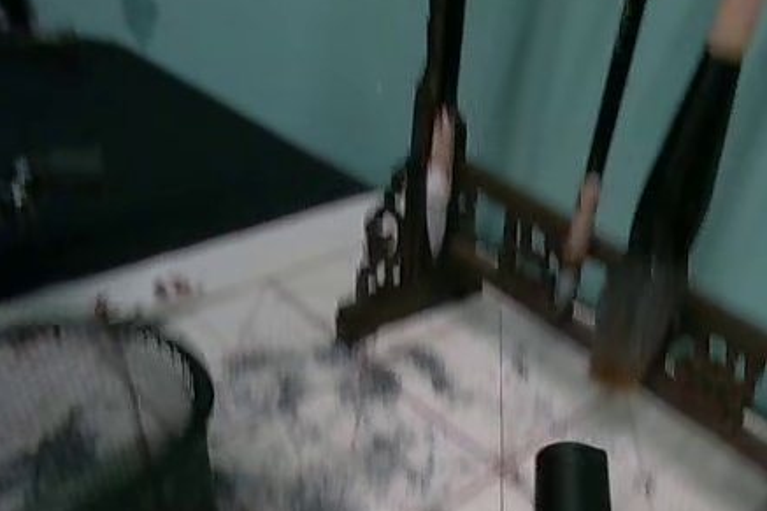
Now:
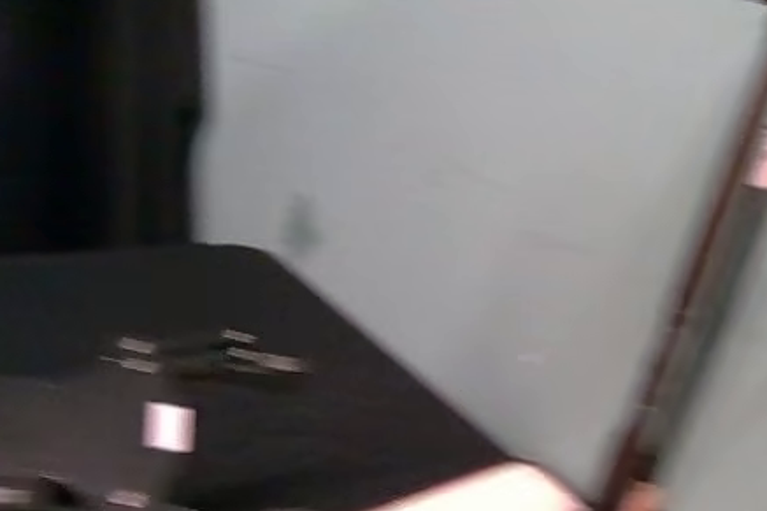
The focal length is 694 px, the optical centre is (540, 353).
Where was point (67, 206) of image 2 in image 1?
out of view
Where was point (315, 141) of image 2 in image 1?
out of view
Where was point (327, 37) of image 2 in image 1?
out of view
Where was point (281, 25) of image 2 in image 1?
out of view
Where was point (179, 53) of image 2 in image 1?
out of view
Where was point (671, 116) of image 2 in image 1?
out of view
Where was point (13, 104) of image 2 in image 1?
out of view
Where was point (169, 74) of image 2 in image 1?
out of view
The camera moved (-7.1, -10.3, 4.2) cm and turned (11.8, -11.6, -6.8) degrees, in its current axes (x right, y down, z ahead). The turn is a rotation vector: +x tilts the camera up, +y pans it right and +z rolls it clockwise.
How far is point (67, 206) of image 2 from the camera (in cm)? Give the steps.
In image 1: out of view, so can't triangulate
Depth by eye ≈ 81.5 cm
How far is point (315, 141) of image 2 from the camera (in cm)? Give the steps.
In image 1: out of view, so can't triangulate
Depth by eye ≈ 85.0 cm
